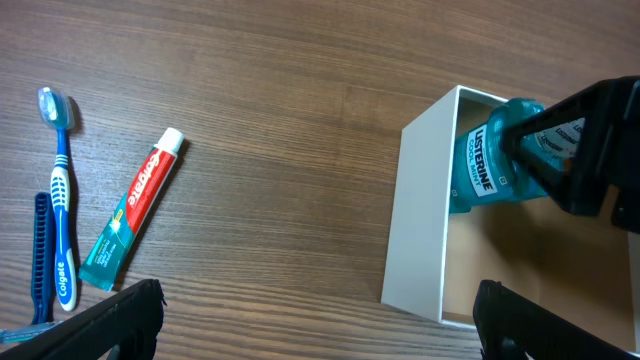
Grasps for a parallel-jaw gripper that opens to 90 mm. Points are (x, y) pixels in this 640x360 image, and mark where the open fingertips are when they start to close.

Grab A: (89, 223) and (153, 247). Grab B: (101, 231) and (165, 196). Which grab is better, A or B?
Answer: A

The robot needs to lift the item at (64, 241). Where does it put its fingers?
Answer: [[30, 190], [91, 209]]

